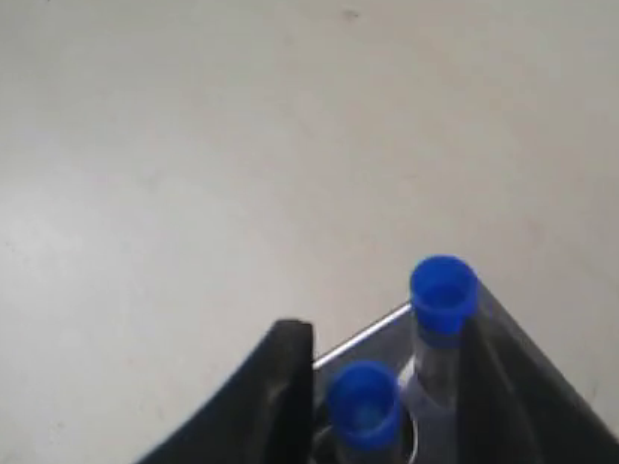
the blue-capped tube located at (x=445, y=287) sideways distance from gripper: Right: 0.010 m
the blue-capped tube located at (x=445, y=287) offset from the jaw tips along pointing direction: 0.013 m
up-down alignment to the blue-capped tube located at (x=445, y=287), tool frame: Up: 0.008 m
